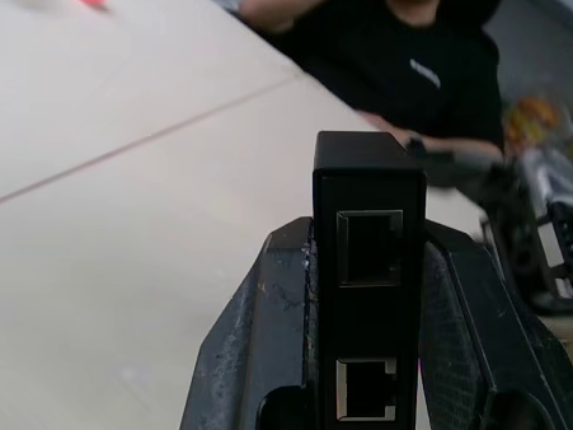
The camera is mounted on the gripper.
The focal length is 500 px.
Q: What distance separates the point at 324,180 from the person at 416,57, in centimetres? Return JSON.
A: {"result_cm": 103.9}
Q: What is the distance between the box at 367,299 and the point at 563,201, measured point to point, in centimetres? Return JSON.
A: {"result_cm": 14.6}
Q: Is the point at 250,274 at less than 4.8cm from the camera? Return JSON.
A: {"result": false}
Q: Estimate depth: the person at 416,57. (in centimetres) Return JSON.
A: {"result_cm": 103.5}
